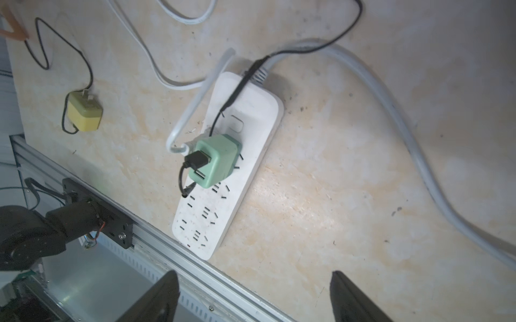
distance from fingertips to the green adapter at <217, 158>: 8.9 centimetres
the power strip at <222, 217> separation from fingertips: 13.7 centimetres
